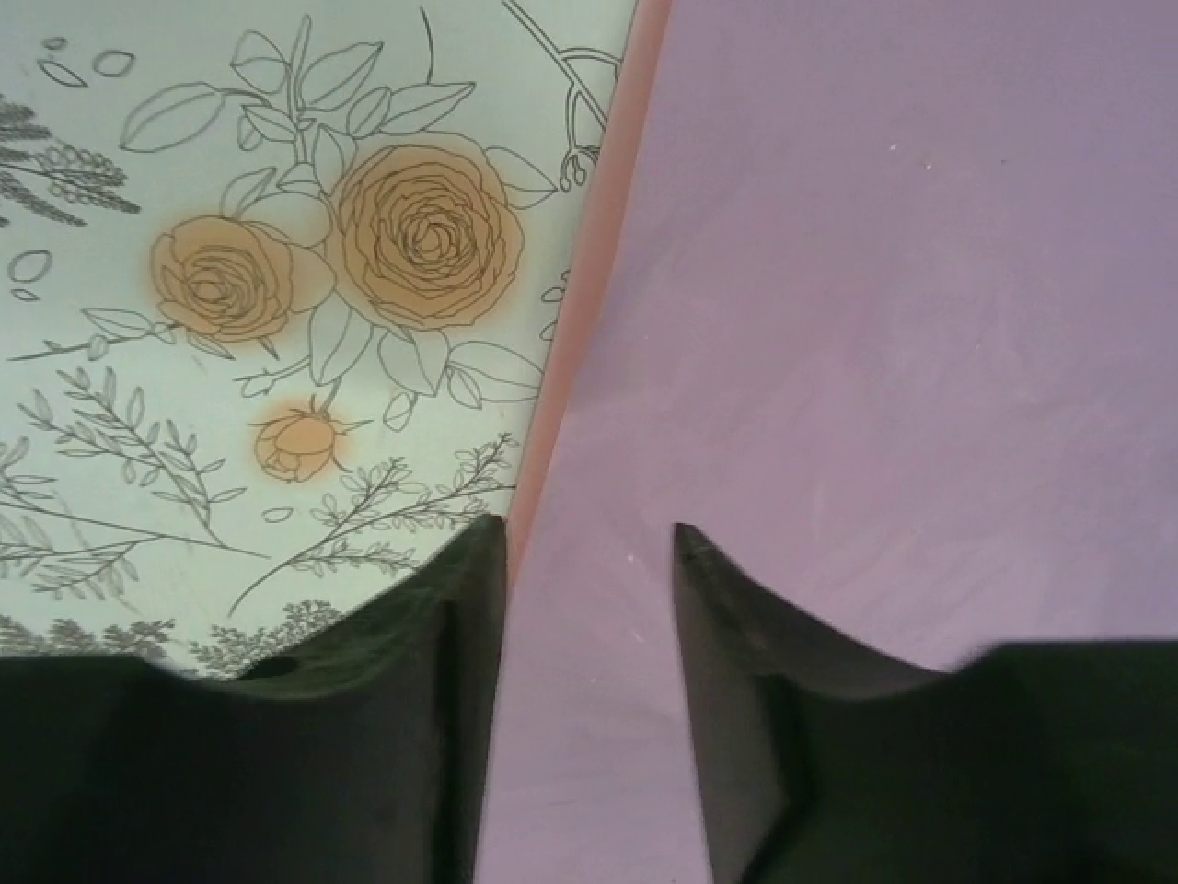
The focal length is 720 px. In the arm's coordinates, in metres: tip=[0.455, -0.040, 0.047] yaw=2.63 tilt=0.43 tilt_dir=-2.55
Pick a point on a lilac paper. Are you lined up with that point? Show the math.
Lilac paper: at (886, 354)
Spot straight below the gripper: (560, 453)
Gap right in the image ≈ 0.084 m
Gap up in the image ≈ 0.021 m
Image right, in the arm's axes = (cos(yaw), sin(yaw)) = (cos(2.63), sin(2.63)) = (-0.872, 0.490)
Image up, in the arm's axes = (-sin(yaw), cos(yaw)) = (-0.490, -0.872)
Move = gap right × image right + gap up × image up = 0.084 × (-0.872, 0.490) + 0.021 × (-0.490, -0.872) = (-0.084, 0.023) m
New position = tip + move = (0.455, -0.040) + (-0.084, 0.023) = (0.371, -0.017) m
Length of the move = √((-0.084)² + 0.023²) = 0.087 m
Lined up (within 0.02 m)? 0.087 ≥ 0.02, so no
